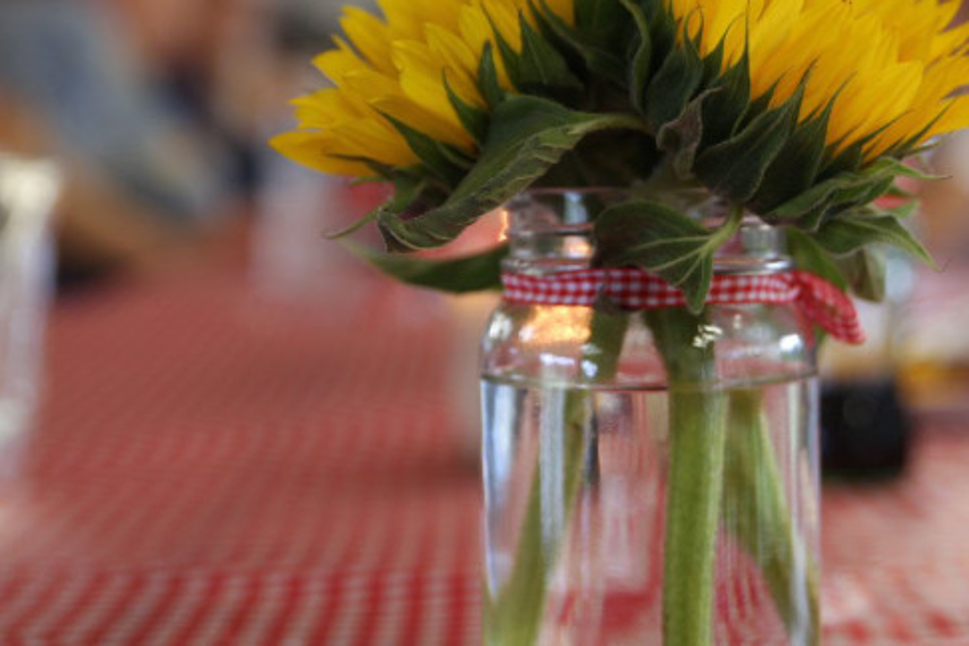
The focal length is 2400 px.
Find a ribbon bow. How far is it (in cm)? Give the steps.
Location: (668, 298)
Endpoints: (501, 280), (852, 306)
Size in the image = √((852 − 501)² + (306 − 280)²) = 352 px
Physical size ≈ 9.2 cm
Distance = focal length × physical size / size in the image = 2400 × 9.2 / 352 = 62.7 cm
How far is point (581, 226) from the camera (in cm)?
61.7
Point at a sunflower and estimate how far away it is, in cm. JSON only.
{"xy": [820, 18], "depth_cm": 59.6}
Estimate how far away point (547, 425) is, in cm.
62.6
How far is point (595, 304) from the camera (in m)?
0.621
